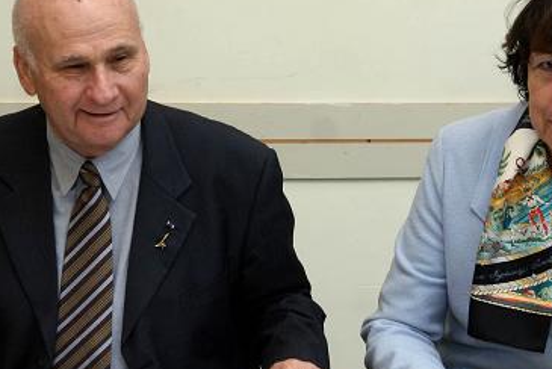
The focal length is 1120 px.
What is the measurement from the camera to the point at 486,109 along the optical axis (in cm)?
377

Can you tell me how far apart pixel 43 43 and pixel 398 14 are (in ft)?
5.58

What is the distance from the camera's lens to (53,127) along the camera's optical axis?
7.75ft

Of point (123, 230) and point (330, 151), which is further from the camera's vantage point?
point (330, 151)

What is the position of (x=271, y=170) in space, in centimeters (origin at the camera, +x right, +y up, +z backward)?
(-1, 3, -243)

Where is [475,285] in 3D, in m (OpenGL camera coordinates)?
(0.39, -0.20, -2.18)

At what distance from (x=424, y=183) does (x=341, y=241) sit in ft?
5.01

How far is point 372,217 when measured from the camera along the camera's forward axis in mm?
3793

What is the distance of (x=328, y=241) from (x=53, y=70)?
1.73 metres

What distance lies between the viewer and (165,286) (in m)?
2.29

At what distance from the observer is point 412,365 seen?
201 centimetres

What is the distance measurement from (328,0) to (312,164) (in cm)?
54

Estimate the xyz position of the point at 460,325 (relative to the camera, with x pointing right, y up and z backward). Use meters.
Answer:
(0.37, -0.29, -2.24)

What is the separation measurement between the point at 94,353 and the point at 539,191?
93 centimetres

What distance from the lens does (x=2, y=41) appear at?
3.56m

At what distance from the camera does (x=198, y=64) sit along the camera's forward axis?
3637mm

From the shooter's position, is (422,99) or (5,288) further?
(422,99)

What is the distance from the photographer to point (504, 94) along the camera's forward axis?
3.79 meters

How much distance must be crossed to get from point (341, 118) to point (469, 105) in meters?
0.45

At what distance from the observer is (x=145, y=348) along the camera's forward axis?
2.23 meters
